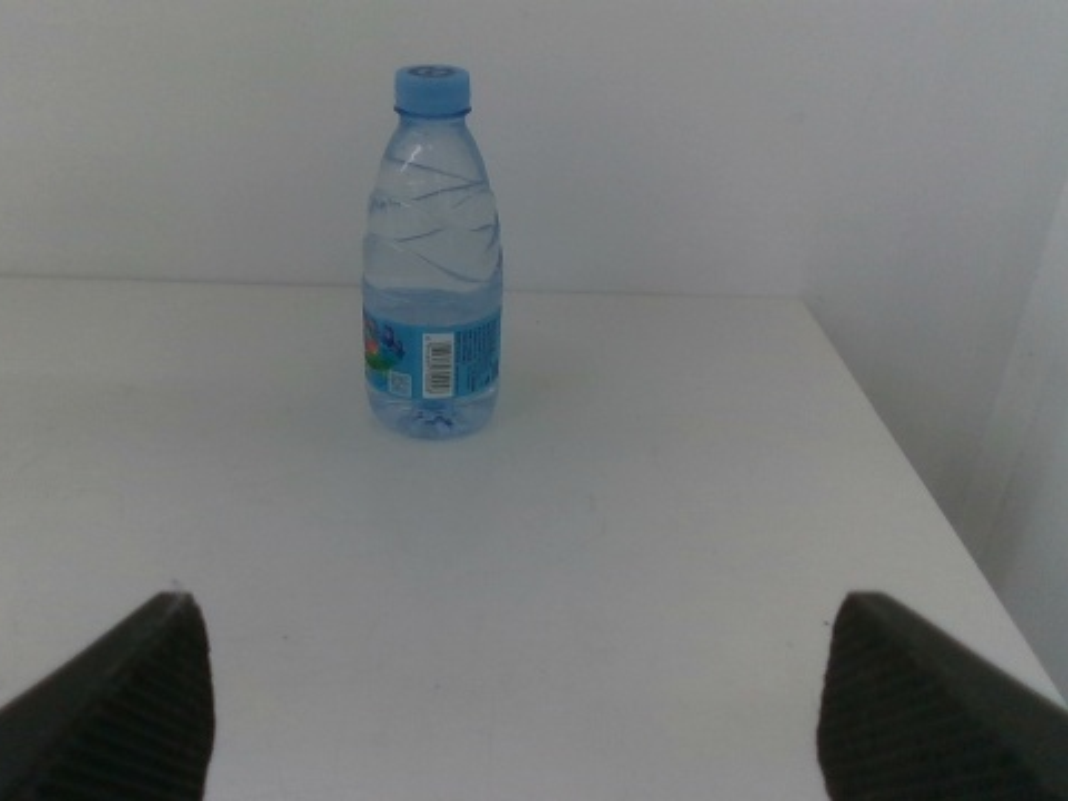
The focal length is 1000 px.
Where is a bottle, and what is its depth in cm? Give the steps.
Location: (432, 274)
Endpoints: (432, 65), (432, 437)
Span in pixels = 437 - 65 = 372 px
True span ≈ 16.6 cm
Depth = focal length × true span / span in pixels = 1000 × 16.6 / 372 = 44.6 cm
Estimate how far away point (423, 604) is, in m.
0.38
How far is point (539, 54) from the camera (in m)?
0.57
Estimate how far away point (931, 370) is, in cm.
66.6
